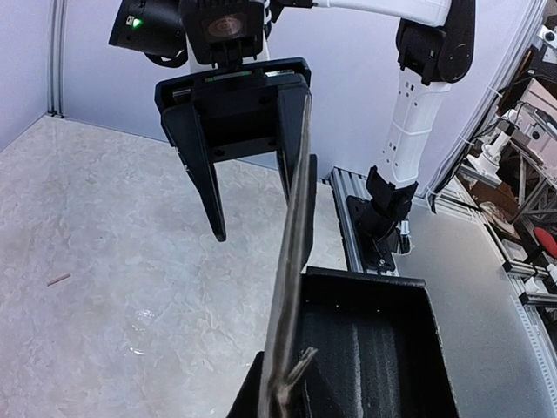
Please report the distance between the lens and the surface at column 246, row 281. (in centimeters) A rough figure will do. 43
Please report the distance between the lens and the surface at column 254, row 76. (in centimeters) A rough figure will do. 17
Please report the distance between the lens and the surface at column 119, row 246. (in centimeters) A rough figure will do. 40
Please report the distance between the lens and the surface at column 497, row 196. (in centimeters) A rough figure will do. 291
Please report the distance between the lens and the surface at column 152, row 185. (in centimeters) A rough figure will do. 51
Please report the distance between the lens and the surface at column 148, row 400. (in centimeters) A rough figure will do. 26
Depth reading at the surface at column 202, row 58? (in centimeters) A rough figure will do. 14
